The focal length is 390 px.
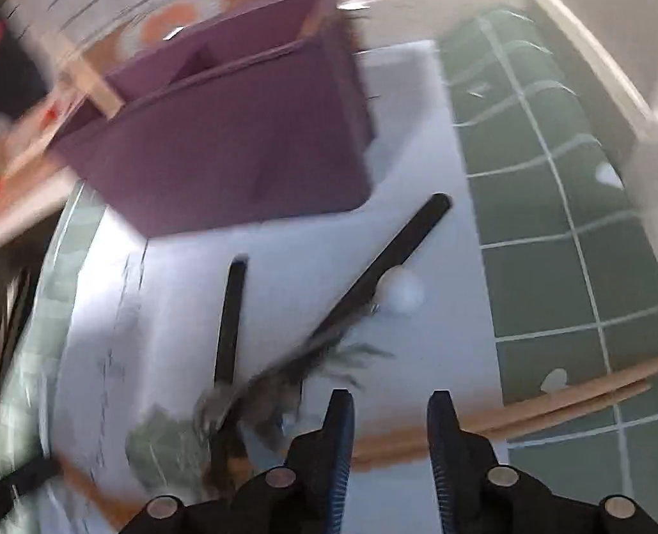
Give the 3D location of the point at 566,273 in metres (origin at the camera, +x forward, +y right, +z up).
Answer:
(0.157, 0.108, -0.001)

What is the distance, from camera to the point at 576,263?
15.6cm

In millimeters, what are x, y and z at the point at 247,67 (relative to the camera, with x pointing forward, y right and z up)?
(143, -35, 80)

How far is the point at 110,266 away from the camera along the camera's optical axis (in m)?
0.275

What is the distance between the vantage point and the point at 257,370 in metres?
0.189

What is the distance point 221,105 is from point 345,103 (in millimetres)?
56

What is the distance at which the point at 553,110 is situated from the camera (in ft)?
0.610

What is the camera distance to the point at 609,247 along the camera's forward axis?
0.487 feet

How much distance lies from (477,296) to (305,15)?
0.574 ft

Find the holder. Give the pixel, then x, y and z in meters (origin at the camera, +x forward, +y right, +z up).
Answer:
(238, 135), at (0.176, -0.044, 0.062)

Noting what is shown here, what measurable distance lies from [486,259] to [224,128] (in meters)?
0.138

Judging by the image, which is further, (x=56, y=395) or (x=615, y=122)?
(x=56, y=395)

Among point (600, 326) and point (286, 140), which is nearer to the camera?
point (600, 326)

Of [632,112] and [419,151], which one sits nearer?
[632,112]

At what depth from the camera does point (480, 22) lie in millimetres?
251

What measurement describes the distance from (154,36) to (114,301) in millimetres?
243

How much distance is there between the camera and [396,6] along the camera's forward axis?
26.6 centimetres

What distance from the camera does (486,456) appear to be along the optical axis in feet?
0.251
